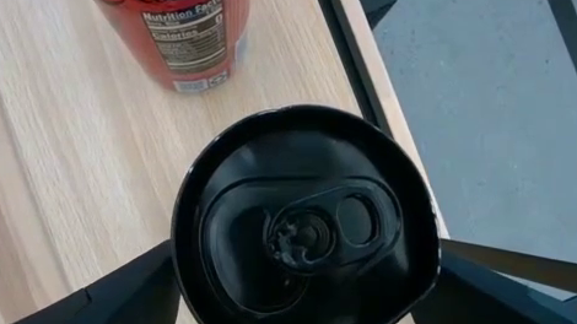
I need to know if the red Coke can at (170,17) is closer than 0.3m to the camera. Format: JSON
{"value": true}

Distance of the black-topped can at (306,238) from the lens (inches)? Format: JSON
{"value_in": 3}

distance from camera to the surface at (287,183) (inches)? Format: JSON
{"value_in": 3}

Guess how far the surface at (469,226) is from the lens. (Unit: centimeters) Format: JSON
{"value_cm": 119}

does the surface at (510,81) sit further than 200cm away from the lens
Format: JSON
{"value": false}

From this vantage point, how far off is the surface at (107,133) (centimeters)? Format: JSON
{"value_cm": 23}

